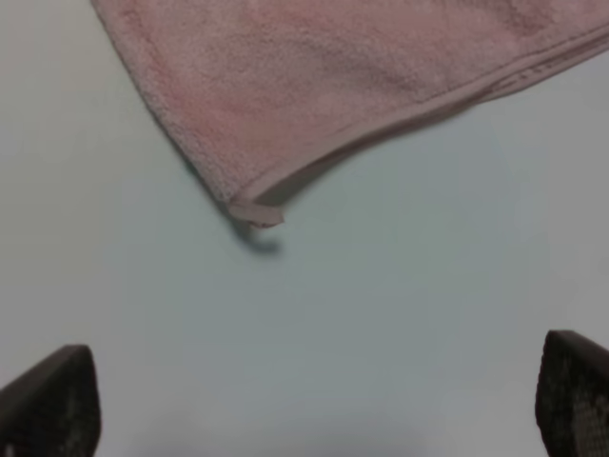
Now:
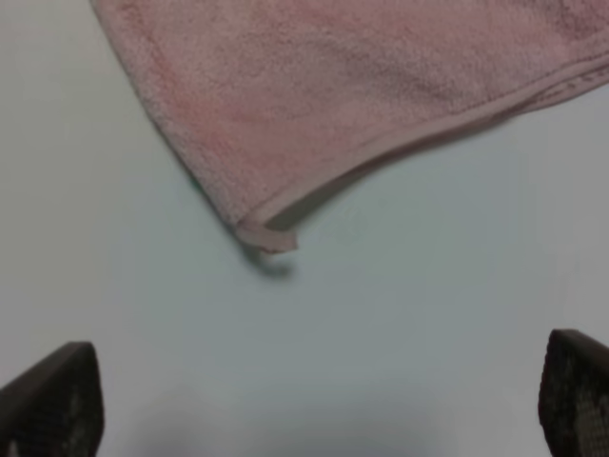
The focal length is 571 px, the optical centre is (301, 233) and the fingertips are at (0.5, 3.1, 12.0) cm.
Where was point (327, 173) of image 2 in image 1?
[309, 155]
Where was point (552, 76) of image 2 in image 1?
[505, 68]
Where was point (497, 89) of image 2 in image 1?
[455, 80]
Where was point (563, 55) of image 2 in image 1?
[514, 50]
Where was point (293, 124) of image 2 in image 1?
[277, 113]
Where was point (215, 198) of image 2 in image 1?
[209, 179]
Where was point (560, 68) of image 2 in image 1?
[512, 61]
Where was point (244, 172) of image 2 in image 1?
[234, 155]
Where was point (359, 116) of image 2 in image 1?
[335, 106]
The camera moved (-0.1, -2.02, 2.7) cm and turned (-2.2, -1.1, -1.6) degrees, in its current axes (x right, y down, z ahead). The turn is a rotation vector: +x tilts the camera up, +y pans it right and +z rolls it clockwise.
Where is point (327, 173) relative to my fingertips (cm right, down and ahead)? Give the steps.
Match in image 1: (309, 155)
Lens distortion: small
Corrected for the turn = (309, 155) rotated by (2.2, 1.1, 1.6) degrees = (323, 133)
Shift in y = 133 - 173 = -40 px
Pixels from centre = 133 - 233 = -100 px
Depth = (focal length × move down - pixels from centre × move ahead) / shift = (571 × (-2.02) - (-100) × 2.7) / (-40) = (-1153.42 - (-270)) / (-40) = -883.42 / (-40) = 22.1 cm
Right of the camera = (x - centre x) × depth / focal length = (327 - 301) × 22.1 / 571 = 1.0 cm
Down from the camera = (y - centre y) × depth / focal length = (173 - 233) × 22.1 / 571 = -2.3 cm
Offset = (right, down, depth) - fingertips = (1.0, -2.3, 22.1) - (0.5, 3.1, 12.0) = (0.5, -5.4, 10.1) cm
Between the fingers? no
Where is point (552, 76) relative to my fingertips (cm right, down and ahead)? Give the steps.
Match in image 1: (505, 68)
Lens distortion: small
Corrected for the turn = (505, 68) rotated by (2.2, 1.1, 1.6) degrees = (525, 49)
Shift in x = 525 - 552 = -27 px
Pixels from centre = 525 - 301 = 224 px
Depth = (focal length × move right - pixels from centre × move ahead) / shift = (571 × (-0.1) - 224 × 2.7) / (-27) = (-57.1 - 604.8) / (-27) = -661.9 / (-27) = 24.5 cm
Right of the camera ≈ 10.6 cm
Down from the camera ≈ -6.6 cm
Offset = (right, down, depth) - fingertips = (10.6, -6.6, 24.5) - (0.5, 3.1, 12.0) = (10.1, -9.7, 12.5) cm
Between the fingers? no
